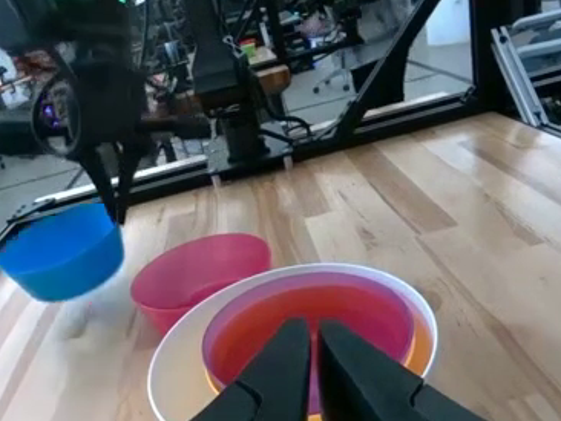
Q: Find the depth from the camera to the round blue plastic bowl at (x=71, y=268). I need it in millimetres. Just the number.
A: 444
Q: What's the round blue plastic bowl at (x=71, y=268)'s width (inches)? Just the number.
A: 4.0
